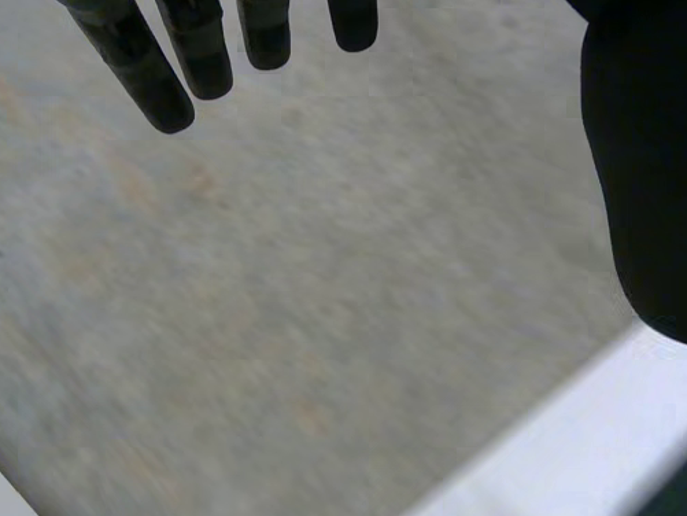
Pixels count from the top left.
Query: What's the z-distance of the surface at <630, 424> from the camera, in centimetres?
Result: 48.5 centimetres
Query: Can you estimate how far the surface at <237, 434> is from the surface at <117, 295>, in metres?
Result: 0.182 metres
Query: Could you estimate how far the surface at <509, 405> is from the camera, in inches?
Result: 22.6 inches
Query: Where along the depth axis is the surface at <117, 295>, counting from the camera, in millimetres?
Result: 532 millimetres
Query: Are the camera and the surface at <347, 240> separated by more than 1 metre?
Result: Nope
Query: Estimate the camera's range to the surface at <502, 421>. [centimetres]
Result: 57.4 centimetres
